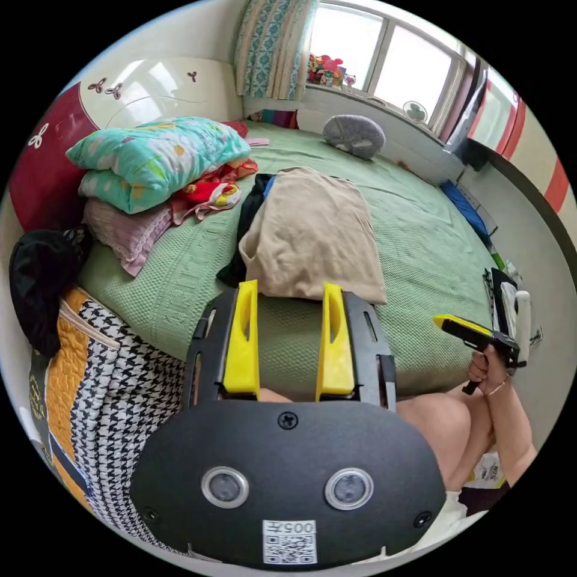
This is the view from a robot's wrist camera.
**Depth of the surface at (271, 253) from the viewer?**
266 mm

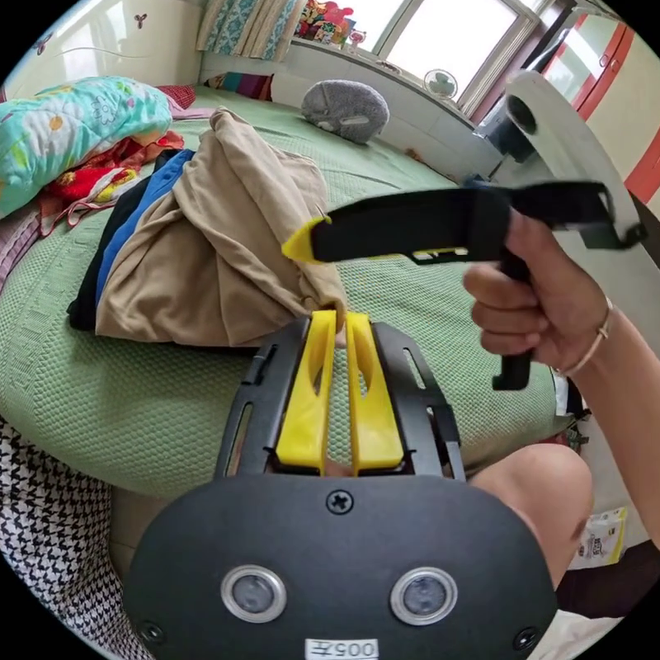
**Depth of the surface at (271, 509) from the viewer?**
45 mm

